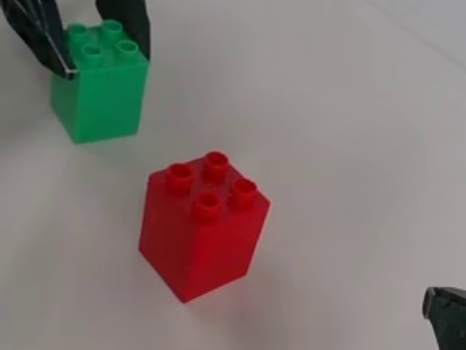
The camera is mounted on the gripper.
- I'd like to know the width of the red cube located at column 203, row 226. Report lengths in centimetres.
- 5.0 centimetres
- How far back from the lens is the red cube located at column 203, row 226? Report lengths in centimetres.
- 20.8 centimetres
